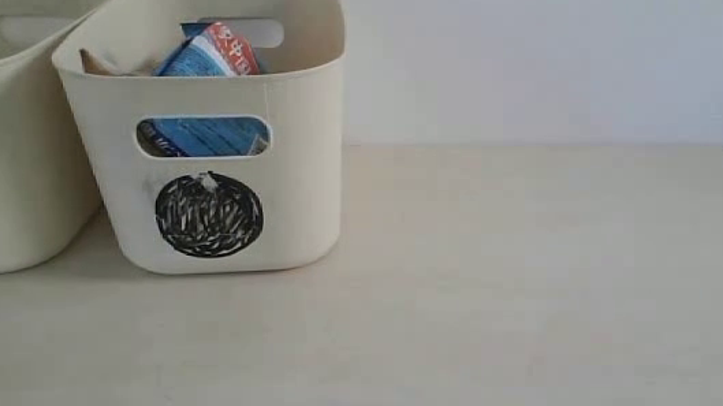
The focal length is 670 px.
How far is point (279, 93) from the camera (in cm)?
39.1
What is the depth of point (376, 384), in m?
0.385
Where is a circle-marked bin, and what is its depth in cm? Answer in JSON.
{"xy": [280, 192], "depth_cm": 43.4}
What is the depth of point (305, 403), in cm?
37.2
